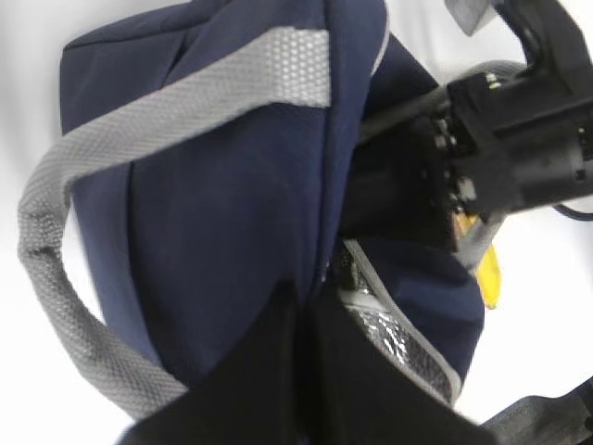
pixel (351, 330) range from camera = 9.3 cm.
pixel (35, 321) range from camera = 26.6 cm.
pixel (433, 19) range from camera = 37.8 cm.
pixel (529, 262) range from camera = 42.6 cm.
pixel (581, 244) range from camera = 45.5 cm.
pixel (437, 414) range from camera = 6.4 cm.
